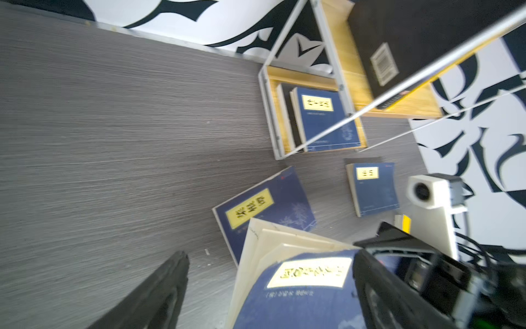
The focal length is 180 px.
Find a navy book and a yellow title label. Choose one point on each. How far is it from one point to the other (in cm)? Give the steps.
Navy book: pixel (274, 201), depth ~ 36.3 cm
Yellow title label: pixel (251, 207), depth ~ 33.7 cm
Offset in the image plane ~ 4.5 cm
Depth offset = 36.3 - 33.7 = 2.6 cm
Distance = sqrt(offset in the image plane**2 + depth offset**2) = sqrt(4.5**2 + 2.6**2) = 5.2 cm
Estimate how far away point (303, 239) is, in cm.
16.6
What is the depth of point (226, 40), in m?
0.429
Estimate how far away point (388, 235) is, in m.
0.226
